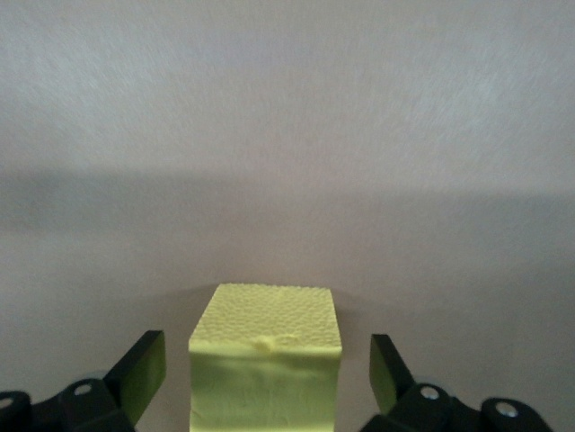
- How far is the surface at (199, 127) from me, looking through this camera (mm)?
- about 168mm
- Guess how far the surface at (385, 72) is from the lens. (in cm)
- about 16.1cm
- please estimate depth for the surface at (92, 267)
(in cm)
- about 18.4cm
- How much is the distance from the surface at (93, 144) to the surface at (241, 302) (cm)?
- about 10.6cm
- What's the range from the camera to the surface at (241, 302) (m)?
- about 0.163m
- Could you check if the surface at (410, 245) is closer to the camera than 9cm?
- no
